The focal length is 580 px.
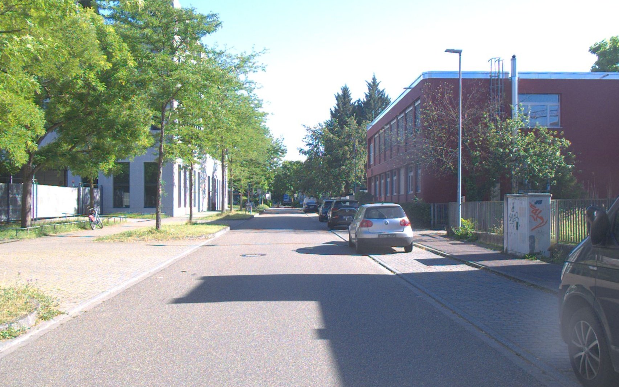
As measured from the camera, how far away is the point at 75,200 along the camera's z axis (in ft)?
146

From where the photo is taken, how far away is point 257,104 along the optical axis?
48.8 metres

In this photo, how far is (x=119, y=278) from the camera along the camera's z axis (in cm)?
1218

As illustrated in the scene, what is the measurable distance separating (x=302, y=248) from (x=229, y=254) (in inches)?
116

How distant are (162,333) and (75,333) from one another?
1.11 m

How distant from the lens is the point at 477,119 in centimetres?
3517

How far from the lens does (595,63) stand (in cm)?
4393

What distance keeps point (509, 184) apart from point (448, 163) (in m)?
6.32

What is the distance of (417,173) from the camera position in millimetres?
38596

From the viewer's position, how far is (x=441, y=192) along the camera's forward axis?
35.1m

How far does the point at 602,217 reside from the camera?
4.58 metres

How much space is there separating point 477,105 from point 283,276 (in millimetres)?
26309

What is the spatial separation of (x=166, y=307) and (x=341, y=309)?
2.61m

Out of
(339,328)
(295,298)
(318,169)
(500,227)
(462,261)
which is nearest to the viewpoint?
(339,328)

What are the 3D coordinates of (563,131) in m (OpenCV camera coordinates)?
(15.35, -3.54, 35.37)

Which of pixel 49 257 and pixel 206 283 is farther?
pixel 49 257

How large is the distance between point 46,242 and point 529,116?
2770cm

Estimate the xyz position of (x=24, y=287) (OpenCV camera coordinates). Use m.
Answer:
(-4.81, 1.50, 9.82)

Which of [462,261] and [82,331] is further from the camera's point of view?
[462,261]

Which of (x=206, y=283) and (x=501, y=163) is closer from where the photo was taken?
(x=206, y=283)

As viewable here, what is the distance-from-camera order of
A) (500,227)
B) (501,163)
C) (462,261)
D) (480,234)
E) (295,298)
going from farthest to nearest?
(501,163) > (480,234) > (500,227) > (462,261) > (295,298)

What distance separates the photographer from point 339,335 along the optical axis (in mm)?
6852

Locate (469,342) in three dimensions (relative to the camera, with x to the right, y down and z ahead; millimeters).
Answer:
(1814, 1612, 6620)
